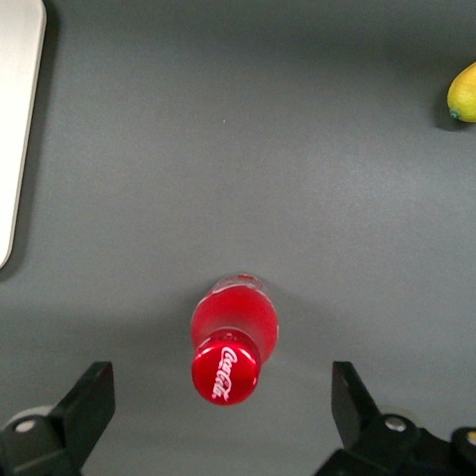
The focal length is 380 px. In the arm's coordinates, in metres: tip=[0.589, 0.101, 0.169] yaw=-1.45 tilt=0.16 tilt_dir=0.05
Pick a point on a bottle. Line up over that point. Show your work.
Bottle: at (229, 350)
Where the gripper would land: (218, 369)
Gap right in the image ≈ 0.005 m
Gap up in the image ≈ 0.008 m
Image right, in the arm's axes = (cos(yaw), sin(yaw)) = (cos(-1.45), sin(-1.45)) = (0.121, -0.993)
Image up, in the arm's axes = (-sin(yaw), cos(yaw)) = (0.993, 0.121)
Move = gap right * image right + gap up * image up = 0.005 * (0.121, -0.993) + 0.008 * (0.993, 0.121) = (0.009, -0.004) m
Target = tip + move = (0.589, 0.101) + (0.009, -0.004) = (0.598, 0.097) m
Distance to move = sqrt(0.009^2 + (-0.004)^2) = 0.010 m
Lined up before moving (within 0.02 m)? 0.010 < 0.02, so yes
